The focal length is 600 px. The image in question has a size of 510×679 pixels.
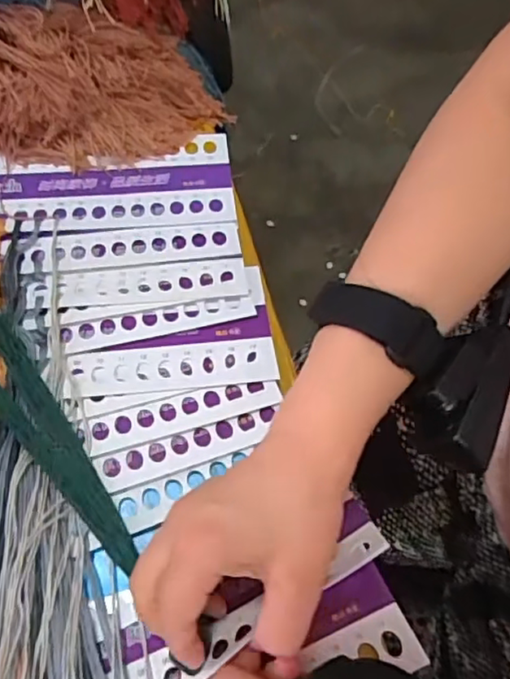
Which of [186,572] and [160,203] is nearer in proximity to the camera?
[186,572]

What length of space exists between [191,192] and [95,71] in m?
0.105

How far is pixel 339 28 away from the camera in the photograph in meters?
1.337

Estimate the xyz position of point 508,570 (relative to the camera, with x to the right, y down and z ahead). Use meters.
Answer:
(0.153, 0.142, 0.389)

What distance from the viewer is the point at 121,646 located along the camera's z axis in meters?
0.289

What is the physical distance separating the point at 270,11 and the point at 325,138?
32.8 cm

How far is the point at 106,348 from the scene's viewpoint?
1.174 feet

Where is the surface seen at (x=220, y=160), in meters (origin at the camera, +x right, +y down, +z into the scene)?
(-0.028, -0.129, 0.440)

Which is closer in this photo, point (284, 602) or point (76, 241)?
point (284, 602)

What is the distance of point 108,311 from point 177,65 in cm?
19.5

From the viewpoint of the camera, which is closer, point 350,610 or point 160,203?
point 350,610

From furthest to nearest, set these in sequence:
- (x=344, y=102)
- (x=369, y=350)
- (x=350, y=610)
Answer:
(x=344, y=102)
(x=350, y=610)
(x=369, y=350)

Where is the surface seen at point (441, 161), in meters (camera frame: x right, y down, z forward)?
(0.085, -0.083, 0.298)

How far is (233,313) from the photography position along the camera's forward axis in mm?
380

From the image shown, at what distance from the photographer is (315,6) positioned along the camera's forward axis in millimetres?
1347

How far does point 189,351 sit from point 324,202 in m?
0.824

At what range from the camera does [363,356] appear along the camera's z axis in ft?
0.925

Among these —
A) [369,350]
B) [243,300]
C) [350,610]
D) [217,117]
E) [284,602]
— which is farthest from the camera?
[217,117]

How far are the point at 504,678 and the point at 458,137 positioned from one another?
322 mm

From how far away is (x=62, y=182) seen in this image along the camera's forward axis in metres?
0.411

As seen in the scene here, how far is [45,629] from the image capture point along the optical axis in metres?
0.272

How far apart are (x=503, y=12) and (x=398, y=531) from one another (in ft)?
4.185

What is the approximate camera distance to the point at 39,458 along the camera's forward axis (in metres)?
0.310
